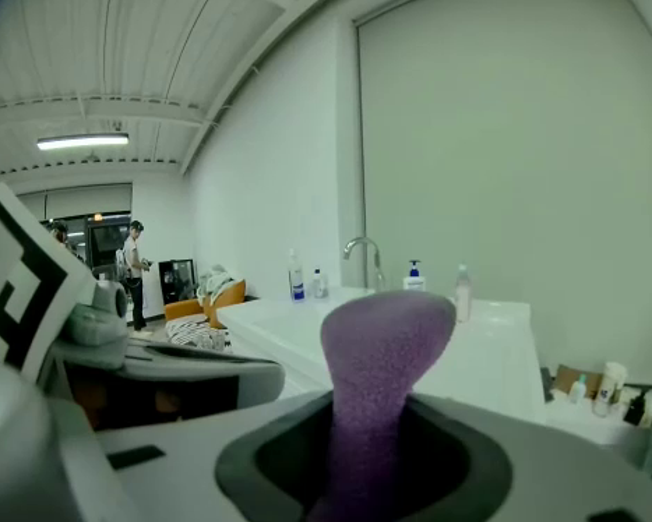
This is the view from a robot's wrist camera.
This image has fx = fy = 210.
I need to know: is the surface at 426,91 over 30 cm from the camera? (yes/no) Yes.
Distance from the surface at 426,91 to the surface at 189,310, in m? 2.906
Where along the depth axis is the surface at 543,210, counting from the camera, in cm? 49.7
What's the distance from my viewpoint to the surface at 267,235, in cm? 146.7
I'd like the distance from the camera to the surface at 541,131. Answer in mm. 469
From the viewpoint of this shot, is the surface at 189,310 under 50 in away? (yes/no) No.
